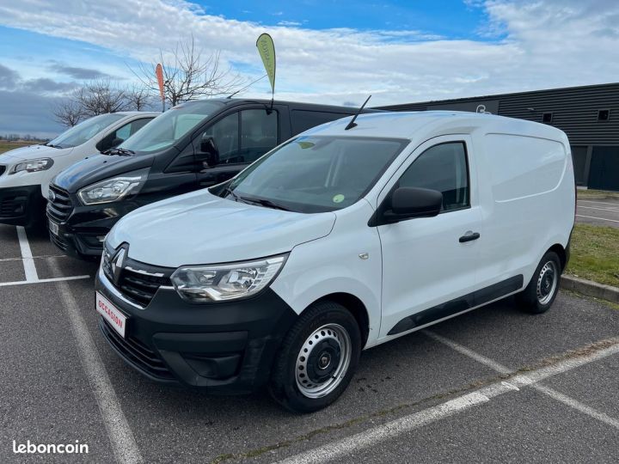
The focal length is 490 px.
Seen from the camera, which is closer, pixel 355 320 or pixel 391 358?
pixel 355 320

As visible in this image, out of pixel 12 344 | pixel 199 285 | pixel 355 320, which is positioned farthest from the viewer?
pixel 12 344

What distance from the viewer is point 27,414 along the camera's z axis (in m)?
2.85

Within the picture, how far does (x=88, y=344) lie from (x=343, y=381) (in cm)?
206

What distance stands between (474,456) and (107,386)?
7.55 ft

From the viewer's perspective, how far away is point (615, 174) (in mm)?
26203

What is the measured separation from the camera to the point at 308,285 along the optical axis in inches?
107

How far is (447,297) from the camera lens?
144 inches

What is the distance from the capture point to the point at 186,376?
262 cm

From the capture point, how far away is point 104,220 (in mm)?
4969

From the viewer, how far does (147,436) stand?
8.88 feet

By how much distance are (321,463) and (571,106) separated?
30429mm

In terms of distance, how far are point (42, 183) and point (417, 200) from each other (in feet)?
19.4

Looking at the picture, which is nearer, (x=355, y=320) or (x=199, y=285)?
(x=199, y=285)

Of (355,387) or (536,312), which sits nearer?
(355,387)

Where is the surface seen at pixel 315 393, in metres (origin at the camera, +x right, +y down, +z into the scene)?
(0.04, 1.00, 2.99)

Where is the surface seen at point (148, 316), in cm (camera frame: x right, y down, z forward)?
(-88, 46, 265)

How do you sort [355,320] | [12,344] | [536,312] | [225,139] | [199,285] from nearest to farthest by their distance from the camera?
[199,285], [355,320], [12,344], [536,312], [225,139]

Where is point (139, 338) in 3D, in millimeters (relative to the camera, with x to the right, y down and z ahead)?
(-949, 593, 2715)

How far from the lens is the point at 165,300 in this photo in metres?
2.63

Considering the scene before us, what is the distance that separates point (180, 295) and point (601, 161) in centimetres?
2977

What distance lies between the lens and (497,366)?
3.74 m

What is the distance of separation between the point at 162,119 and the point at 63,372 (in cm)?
375
